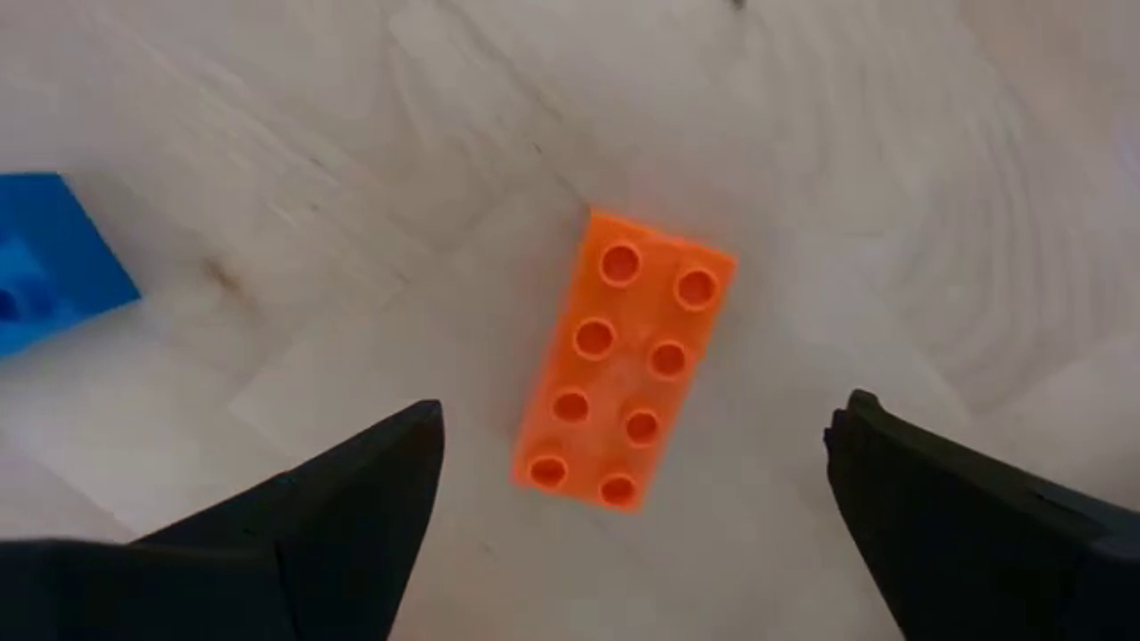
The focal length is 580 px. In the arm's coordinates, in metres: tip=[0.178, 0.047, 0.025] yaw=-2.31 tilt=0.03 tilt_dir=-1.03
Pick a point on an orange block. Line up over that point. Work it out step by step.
Orange block: pixel (622, 385)
Where the gripper would land: (624, 398)
Error right in the image ≈ -0.001 m
Error up in the image ≈ 0.002 m
Image right, in the arm's axes = (cos(yaw), sin(yaw)) = (cos(-2.31), sin(-2.31)) = (-0.674, -0.739)
Image up, in the arm's axes = (-sin(yaw), cos(yaw)) = (0.739, -0.674)
Move = error right * image right + error up * image up = -0.001 * (-0.674, -0.739) + 0.002 * (0.739, -0.674) = (0.002, -0.001) m
Goal = tip + move = (0.178, 0.047) + (0.002, -0.001) = (0.180, 0.046) m
Distance to move = sqrt(0.002^2 + (-0.001)^2) = 0.002 m
Lined up before the move (within 0.02 m)? 0.002 < 0.02, so yes
